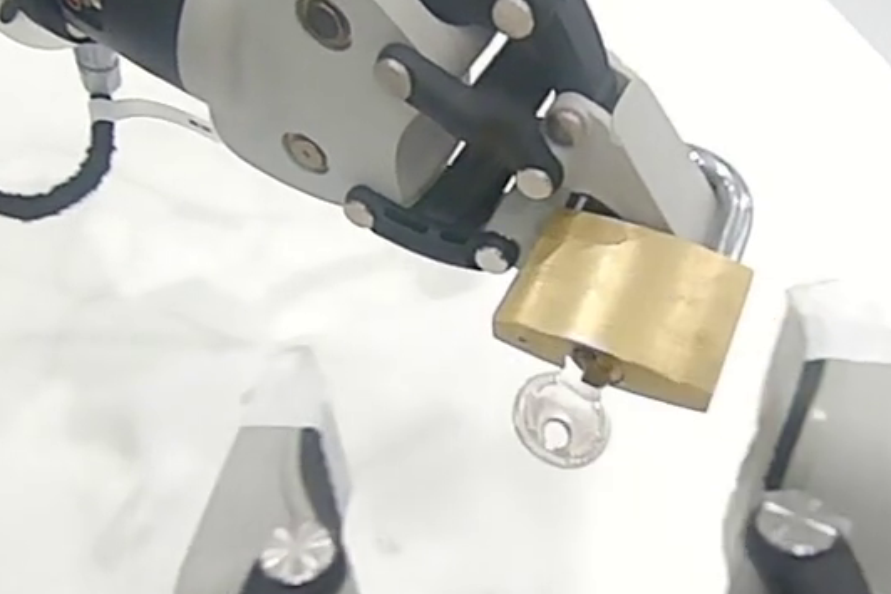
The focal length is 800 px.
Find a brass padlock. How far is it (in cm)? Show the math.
Pixel: (625, 327)
Edges: (521, 269), (731, 343)
Size in pixels = sqrt((731 - 521)^2 + (343 - 269)^2) = 223 px
Real size: about 4.7 cm
Depth = focal length * real size / size in pixels = 800 * 4.7 / 223 = 16.9 cm
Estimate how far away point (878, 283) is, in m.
0.388
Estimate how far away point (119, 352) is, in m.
0.314
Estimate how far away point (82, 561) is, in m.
0.270
